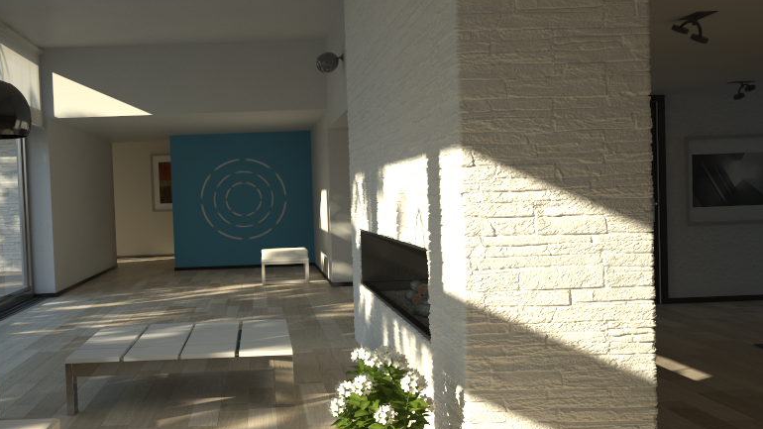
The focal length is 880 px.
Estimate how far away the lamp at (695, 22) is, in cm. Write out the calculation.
Opposite edges: (671, 28), (717, 10)
Real span ≈ 24.5 cm
Span in the image = √((717 − 671)² + (28 − 10)²) = 49 px
Distance from the camera = focal length × real span ÷ span in the image = 880 × 24.5 ÷ 49 = 440.0 cm
